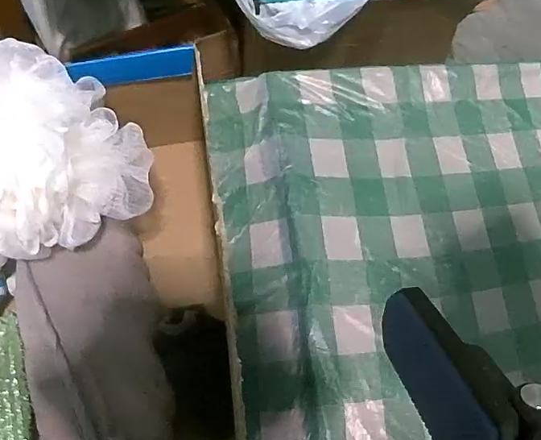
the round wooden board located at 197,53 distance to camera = not found
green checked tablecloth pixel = 503,217
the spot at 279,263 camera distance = 0.356 meters
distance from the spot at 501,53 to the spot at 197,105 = 0.875 meters
